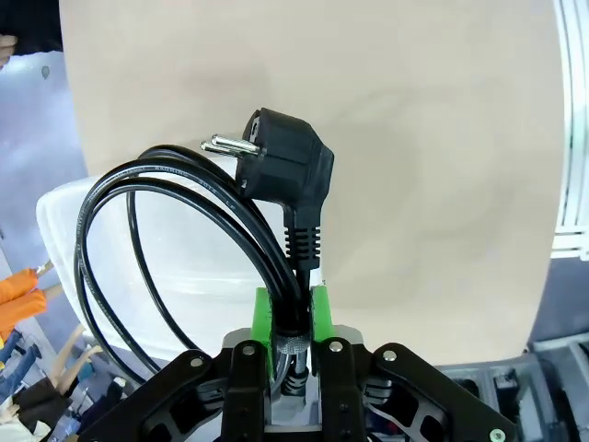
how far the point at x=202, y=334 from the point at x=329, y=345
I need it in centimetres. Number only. 38.3
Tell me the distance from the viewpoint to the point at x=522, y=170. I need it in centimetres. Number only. 28.5
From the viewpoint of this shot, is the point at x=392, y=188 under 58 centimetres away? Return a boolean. true
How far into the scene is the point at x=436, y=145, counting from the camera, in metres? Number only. 0.299
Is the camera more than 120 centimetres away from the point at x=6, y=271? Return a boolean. true
